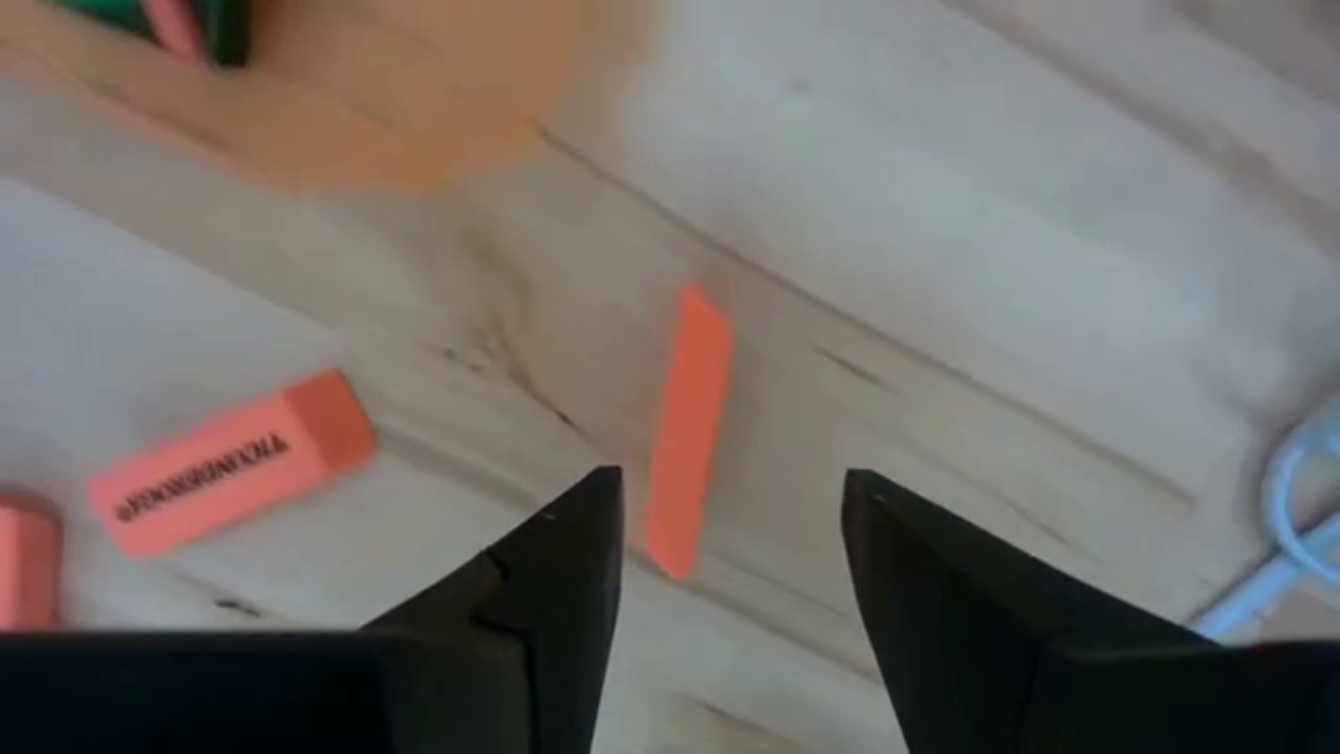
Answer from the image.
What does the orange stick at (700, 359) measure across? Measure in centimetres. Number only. 1.3
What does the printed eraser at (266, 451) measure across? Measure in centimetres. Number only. 2.2
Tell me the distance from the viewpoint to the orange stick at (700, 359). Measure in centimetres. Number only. 14.7
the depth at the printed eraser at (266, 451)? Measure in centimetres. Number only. 14.3
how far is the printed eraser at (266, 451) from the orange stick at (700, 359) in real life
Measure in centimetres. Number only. 9.4
